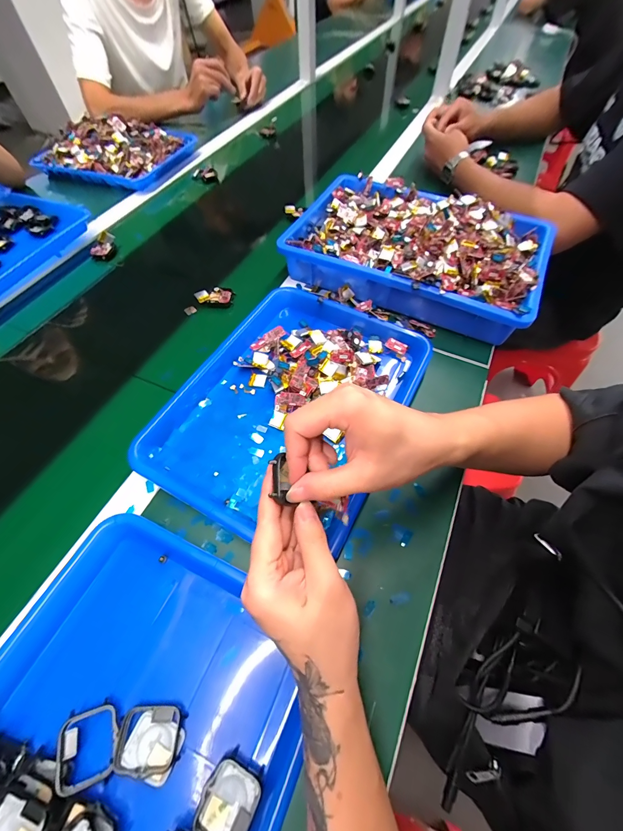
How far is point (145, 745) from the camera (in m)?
0.238
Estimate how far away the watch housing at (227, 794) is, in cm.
23.0
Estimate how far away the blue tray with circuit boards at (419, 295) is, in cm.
51.4
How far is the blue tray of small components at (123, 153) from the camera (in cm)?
73.3
